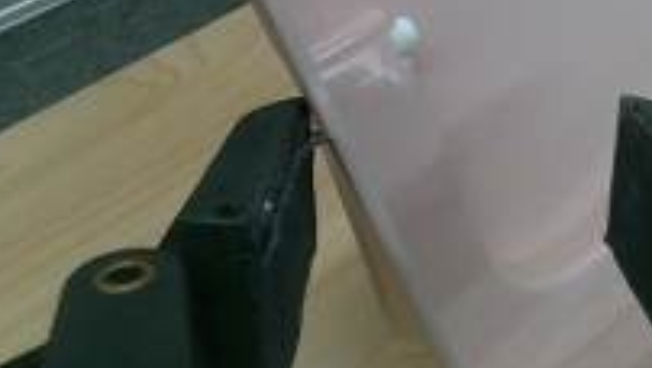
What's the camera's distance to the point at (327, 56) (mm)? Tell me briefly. Depth: 133 millimeters.
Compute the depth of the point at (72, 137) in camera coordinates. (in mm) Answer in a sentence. It's roughly 310 millimeters from the lens.
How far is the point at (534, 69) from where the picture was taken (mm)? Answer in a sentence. Its depth is about 158 millimeters.
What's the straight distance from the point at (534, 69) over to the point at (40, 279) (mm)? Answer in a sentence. The distance is about 209 millimeters.
